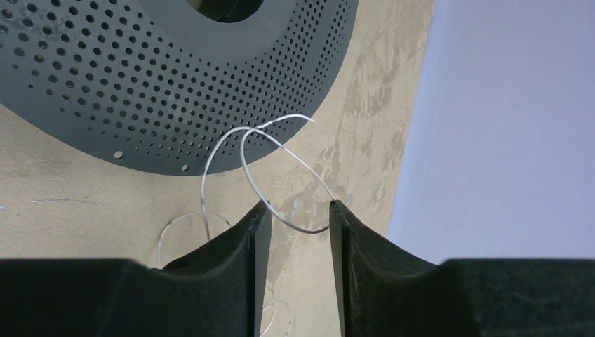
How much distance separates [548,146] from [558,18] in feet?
0.503

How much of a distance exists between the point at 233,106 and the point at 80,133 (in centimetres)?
6.6

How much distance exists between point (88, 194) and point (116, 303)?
0.179m

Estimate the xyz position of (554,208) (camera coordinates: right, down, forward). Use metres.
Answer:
(0.335, 0.047, 0.401)

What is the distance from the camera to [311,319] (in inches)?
17.11

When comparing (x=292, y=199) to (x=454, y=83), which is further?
(x=454, y=83)

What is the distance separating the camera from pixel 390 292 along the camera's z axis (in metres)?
0.051

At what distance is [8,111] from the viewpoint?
143 millimetres

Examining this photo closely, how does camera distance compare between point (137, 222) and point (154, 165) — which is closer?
point (154, 165)

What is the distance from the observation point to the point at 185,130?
0.141 meters

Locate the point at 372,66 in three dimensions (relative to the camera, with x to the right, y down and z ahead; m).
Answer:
(0.080, -0.122, 0.347)

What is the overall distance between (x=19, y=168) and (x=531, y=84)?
0.511 m

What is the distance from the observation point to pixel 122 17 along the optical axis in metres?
0.108

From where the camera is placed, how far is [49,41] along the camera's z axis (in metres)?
0.096

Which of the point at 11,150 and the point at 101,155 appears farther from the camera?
the point at 11,150

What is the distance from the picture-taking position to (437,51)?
45.4cm

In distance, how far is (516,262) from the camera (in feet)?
0.111

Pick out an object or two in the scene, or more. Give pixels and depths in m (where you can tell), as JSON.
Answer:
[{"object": "counter", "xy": [84, 203], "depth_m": 0.178}, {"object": "perforated dark disc", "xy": [140, 84], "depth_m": 0.119}, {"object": "cable", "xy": [298, 116]}]
